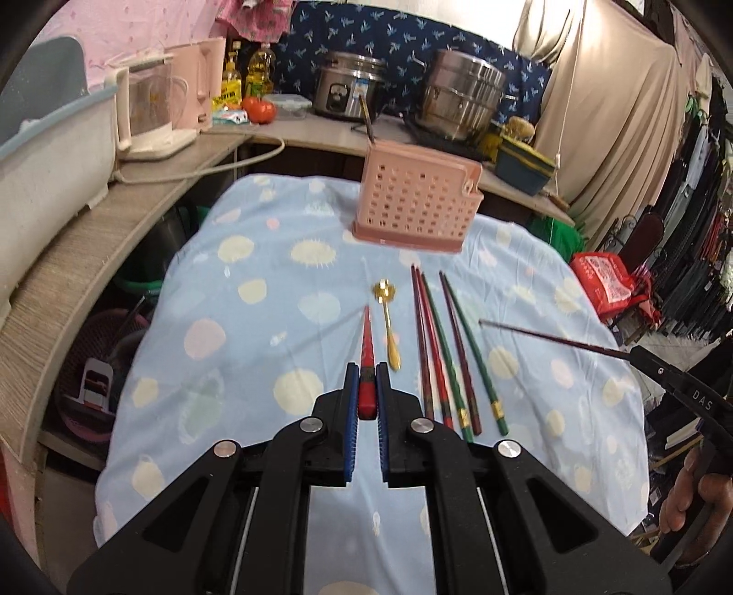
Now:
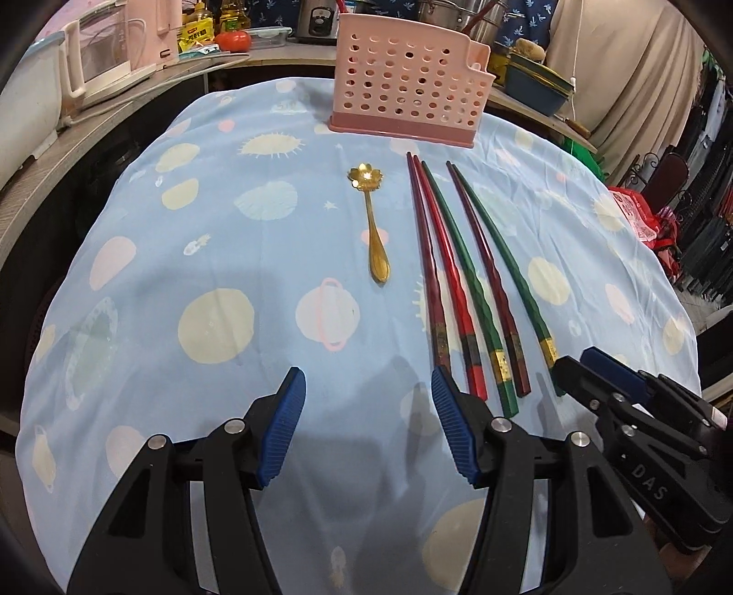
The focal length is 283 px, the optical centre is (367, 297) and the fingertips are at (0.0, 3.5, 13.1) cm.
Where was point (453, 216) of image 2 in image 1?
[441, 321]
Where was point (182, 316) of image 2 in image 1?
[275, 384]
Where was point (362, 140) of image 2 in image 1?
[379, 251]
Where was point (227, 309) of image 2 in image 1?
[306, 383]
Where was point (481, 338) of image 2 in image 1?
[452, 402]
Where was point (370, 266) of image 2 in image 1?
[389, 359]
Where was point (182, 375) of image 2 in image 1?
[279, 420]
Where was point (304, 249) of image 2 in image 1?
[348, 346]
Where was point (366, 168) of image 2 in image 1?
[385, 285]
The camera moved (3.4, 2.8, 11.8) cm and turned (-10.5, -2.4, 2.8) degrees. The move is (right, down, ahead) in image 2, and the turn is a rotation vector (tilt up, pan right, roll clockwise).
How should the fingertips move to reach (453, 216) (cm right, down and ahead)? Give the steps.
In image 1: (441, 321)
Lens distortion: too large to triangulate
Depth ≈ 21.7 cm
Right of the camera ≈ 7.1 cm
Down from the camera ≈ -6.6 cm
Offset = (right, down, depth) - fingertips = (7.1, -6.6, 21.7) - (0.0, 3.5, 13.1) = (7.1, -10.1, 8.6) cm
Between the fingers? no
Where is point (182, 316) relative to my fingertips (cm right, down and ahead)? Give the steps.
In image 1: (275, 384)
Lens distortion: too large to triangulate
Depth ≈ 13.5 cm
Right of the camera ≈ -10.5 cm
Down from the camera ≈ 1.1 cm
Offset = (right, down, depth) - fingertips = (-10.5, 1.1, 13.5) - (0.0, 3.5, 13.1) = (-10.5, -2.4, 0.4) cm
Between the fingers? no
